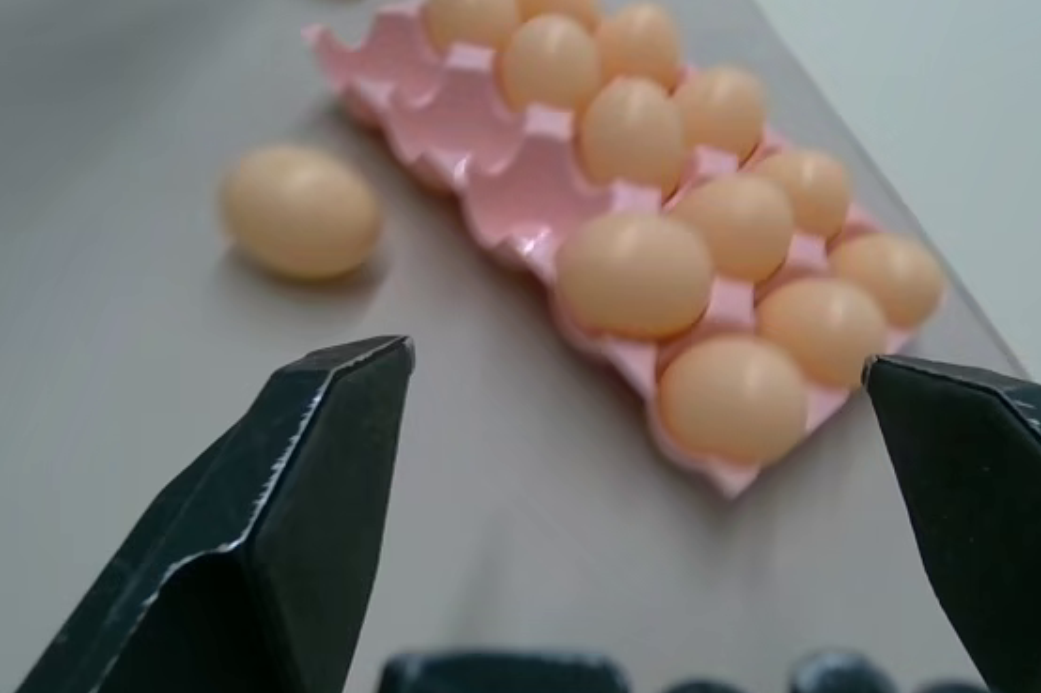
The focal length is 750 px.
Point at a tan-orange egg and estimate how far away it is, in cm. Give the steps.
Location: (632, 271)
Edges: (557, 268), (711, 282)
Apparent size = sqrt((711 - 557)**2 + (282 - 268)**2) = 155 px
Actual size ~ 4.6 cm
Distance = focal length * actual size / apparent size = 750 * 4.6 / 155 = 22.3 cm
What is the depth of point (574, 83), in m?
0.275
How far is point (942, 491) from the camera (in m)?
0.084
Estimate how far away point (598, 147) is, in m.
0.260
